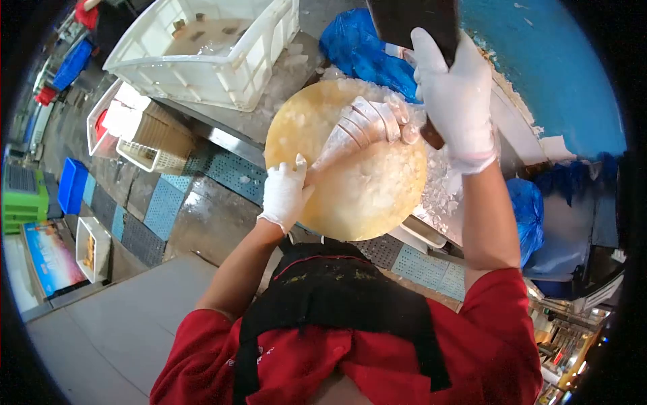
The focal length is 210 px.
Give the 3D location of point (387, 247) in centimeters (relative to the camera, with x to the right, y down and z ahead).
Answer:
(44.6, 27.5, 122.7)

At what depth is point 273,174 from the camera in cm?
39.8

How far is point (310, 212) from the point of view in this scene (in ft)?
1.505

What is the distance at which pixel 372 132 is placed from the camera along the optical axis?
17.29 inches

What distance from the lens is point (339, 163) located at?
1.486 feet

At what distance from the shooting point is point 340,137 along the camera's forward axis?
437 millimetres

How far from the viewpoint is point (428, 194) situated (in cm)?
51.9

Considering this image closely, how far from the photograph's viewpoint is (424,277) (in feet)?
4.106

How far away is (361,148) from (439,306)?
1.164 feet

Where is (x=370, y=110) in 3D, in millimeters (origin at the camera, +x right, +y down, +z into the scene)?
(124, -214, 430)

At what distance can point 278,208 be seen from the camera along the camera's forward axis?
361 mm

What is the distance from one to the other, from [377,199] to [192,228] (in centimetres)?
126.0

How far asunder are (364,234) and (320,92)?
36.0 centimetres

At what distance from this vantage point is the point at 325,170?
451mm

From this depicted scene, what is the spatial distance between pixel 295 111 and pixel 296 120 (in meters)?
0.025

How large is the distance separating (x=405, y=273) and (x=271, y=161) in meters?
1.204

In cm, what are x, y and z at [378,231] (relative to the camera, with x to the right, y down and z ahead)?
(14.7, 6.4, 46.9)
